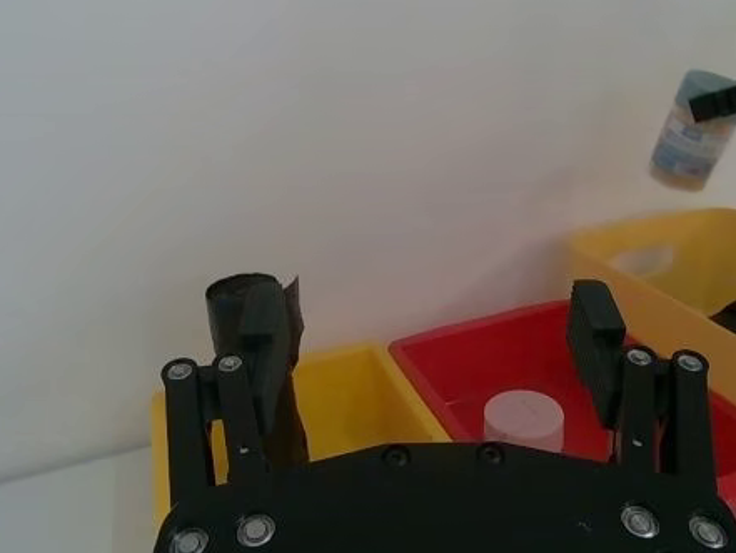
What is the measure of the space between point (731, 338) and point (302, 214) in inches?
12.82

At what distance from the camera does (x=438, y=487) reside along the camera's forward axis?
0.12 meters

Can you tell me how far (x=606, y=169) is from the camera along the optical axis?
1.988 feet

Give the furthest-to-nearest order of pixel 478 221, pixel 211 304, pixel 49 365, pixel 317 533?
1. pixel 478 221
2. pixel 49 365
3. pixel 211 304
4. pixel 317 533

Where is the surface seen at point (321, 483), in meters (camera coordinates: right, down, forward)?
(-0.008, 0.037, 0.121)

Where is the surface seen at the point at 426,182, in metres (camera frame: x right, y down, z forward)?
(0.049, -0.078, 0.545)

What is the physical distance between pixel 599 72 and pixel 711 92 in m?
0.16

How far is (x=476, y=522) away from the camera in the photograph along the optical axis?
0.370 ft

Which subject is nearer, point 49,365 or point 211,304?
point 211,304

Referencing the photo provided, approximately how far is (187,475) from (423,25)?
421 mm

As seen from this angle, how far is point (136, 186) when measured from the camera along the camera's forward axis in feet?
1.53

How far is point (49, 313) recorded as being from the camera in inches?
18.91

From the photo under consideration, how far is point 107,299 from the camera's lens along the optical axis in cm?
49.1

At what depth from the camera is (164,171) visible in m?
0.47

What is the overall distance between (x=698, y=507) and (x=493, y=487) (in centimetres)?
3.6

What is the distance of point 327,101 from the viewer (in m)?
0.49

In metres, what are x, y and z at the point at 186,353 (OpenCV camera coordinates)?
(-0.142, 0.060, 0.526)

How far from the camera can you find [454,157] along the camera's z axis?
1.787 feet

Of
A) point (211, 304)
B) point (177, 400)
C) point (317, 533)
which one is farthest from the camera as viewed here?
point (211, 304)

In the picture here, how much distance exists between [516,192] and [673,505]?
0.49 meters

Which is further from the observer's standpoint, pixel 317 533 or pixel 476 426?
pixel 476 426

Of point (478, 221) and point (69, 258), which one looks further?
point (478, 221)

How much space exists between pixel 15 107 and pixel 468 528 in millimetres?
420
